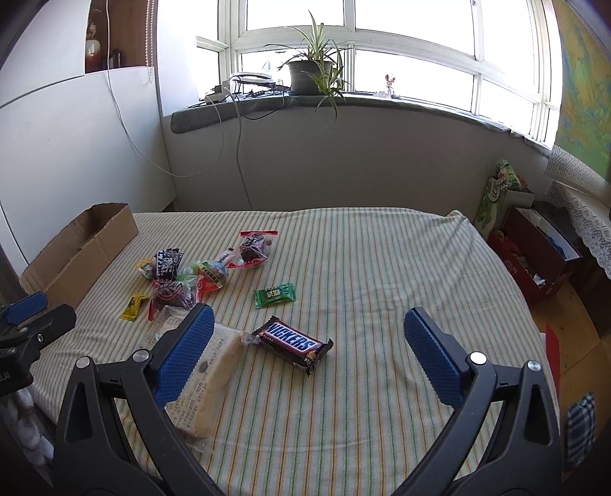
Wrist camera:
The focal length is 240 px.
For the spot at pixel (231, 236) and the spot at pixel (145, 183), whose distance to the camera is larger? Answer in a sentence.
My answer is the spot at pixel (145, 183).
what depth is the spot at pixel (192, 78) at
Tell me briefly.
29.0 inches.
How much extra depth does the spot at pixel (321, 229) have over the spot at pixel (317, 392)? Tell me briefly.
Looks like 7.7 inches.
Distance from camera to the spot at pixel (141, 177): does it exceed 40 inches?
Nope.
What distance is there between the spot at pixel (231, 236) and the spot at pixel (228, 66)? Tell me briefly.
About 51.7 inches apart.
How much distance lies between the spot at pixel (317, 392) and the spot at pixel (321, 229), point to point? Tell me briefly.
~9.7 inches
